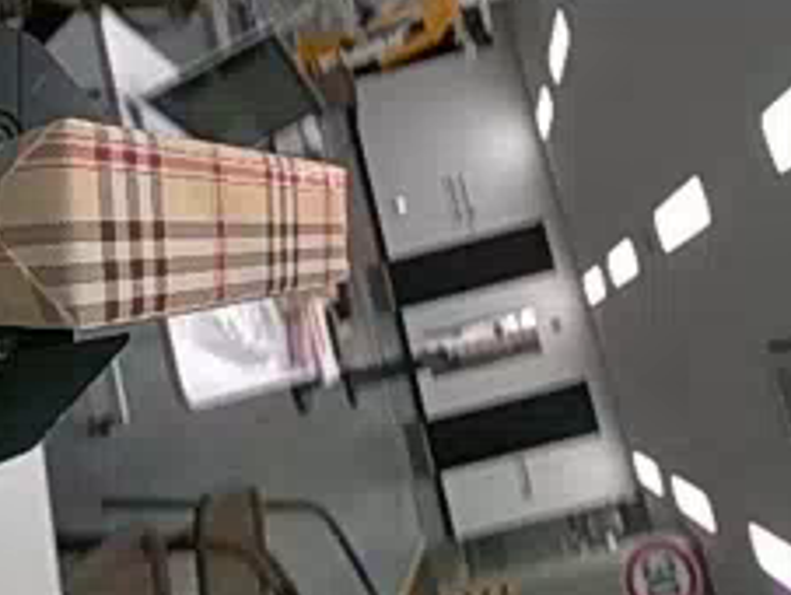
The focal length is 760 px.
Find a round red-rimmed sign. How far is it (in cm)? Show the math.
Pixel: (663, 565)
Endpoints: (624, 579), (701, 579)
Apparent size = 701 − 624 = 77 px
Physical size ≈ 44.0 cm
Depth = focal length × physical size ÷ apparent size = 760 × 44.0 ÷ 77 = 434.3 cm
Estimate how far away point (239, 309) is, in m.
1.32
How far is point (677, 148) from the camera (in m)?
5.11
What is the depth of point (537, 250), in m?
9.61
